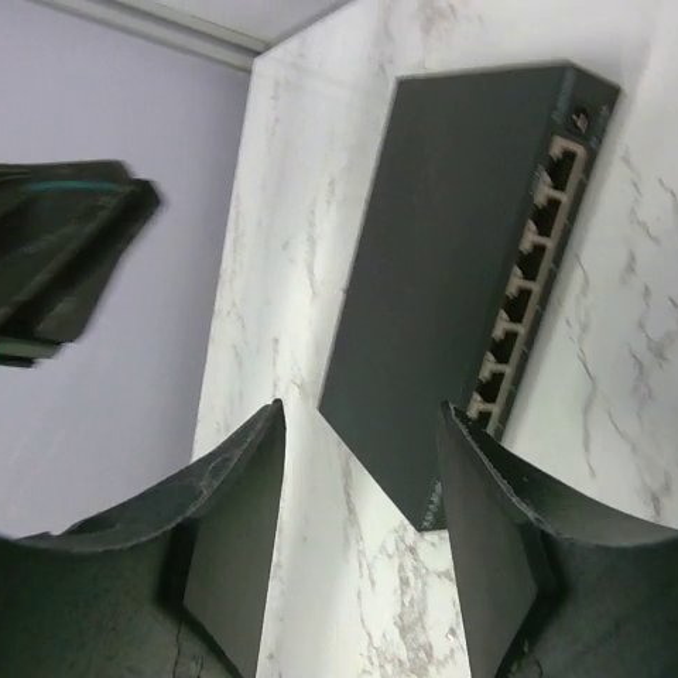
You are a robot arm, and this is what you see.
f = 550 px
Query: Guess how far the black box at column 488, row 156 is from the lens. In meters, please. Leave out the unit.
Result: 0.182
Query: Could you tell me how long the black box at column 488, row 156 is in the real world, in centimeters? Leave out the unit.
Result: 15.7
